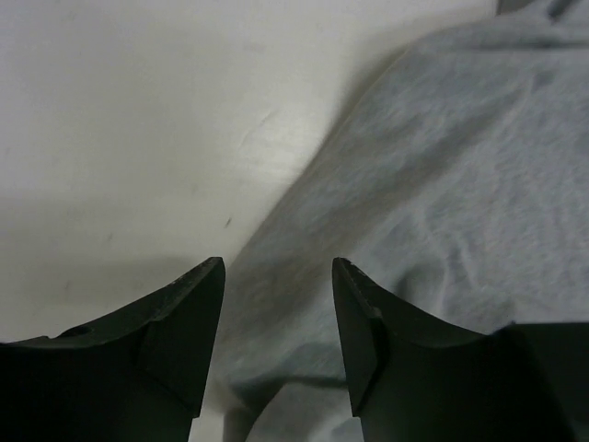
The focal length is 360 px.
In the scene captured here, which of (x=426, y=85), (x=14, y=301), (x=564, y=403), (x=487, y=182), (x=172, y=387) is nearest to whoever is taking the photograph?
(x=564, y=403)

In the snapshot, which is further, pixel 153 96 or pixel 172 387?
pixel 153 96

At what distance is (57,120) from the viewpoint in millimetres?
156

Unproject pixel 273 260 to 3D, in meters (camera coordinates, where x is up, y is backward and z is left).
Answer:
(-0.017, -0.185, 0.007)

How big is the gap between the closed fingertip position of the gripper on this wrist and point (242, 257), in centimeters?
3.8

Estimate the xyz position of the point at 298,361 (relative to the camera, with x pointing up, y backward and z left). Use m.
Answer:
(-0.071, -0.188, -0.006)

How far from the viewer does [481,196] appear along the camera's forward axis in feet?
0.716

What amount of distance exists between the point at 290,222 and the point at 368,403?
0.114m

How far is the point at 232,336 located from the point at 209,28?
0.488ft

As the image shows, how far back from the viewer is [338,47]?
186 mm

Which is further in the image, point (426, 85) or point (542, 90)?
point (542, 90)

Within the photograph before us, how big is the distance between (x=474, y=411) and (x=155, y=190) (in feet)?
0.516

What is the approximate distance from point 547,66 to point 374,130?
0.413 ft

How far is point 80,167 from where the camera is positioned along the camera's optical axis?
0.160 metres

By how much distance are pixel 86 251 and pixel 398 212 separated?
156 mm

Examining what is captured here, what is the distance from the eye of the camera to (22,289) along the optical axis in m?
0.158

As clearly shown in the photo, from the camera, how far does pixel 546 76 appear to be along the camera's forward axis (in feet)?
0.715

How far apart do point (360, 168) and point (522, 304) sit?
15.3cm

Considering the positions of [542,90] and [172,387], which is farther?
[542,90]

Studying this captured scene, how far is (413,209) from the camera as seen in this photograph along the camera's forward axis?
0.196 metres

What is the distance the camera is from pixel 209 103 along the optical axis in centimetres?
17.2

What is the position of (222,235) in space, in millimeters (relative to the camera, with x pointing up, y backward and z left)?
(-5, -179, 33)

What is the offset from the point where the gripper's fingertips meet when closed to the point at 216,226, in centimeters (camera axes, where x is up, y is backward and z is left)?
(1.6, -2.9, 3.0)

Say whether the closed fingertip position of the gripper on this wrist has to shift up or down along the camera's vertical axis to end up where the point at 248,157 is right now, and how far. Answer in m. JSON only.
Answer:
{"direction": "up", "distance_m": 0.051}

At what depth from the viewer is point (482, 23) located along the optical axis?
0.186 meters

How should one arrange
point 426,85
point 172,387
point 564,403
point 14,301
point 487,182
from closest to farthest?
point 564,403 < point 172,387 < point 14,301 < point 426,85 < point 487,182

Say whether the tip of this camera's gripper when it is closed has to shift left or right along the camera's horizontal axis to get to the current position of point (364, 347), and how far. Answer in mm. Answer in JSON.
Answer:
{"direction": "right", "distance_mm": 23}
